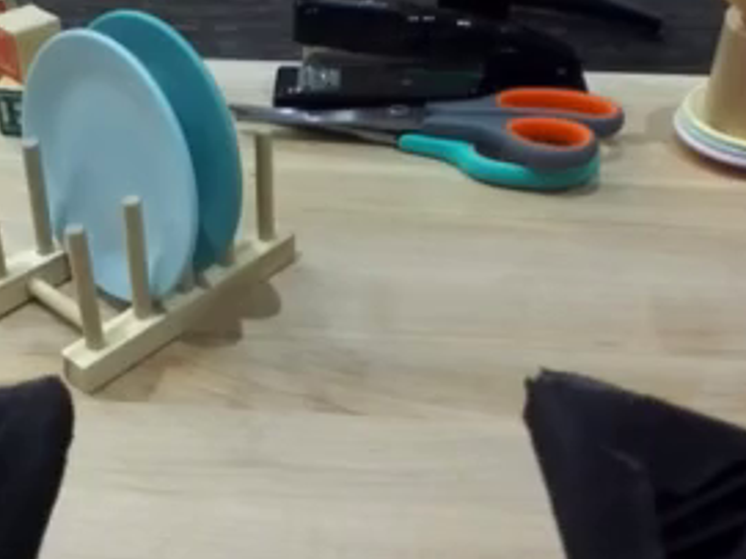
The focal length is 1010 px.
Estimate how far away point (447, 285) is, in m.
0.47
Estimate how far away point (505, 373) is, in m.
0.42
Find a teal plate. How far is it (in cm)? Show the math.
Position in the image: (194, 130)
Endpoints: (136, 13), (233, 247)
Apparent size = √((233 − 136)² + (247 − 13)²) = 253 px
Real size ≈ 10.0 cm
Depth = focal length × real size ÷ apparent size = 1010 × 10.0 ÷ 253 = 39.9 cm
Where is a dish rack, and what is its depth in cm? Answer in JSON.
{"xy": [130, 287], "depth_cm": 41.1}
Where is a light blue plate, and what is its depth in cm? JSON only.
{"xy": [94, 152], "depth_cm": 42.3}
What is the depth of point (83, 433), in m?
0.39
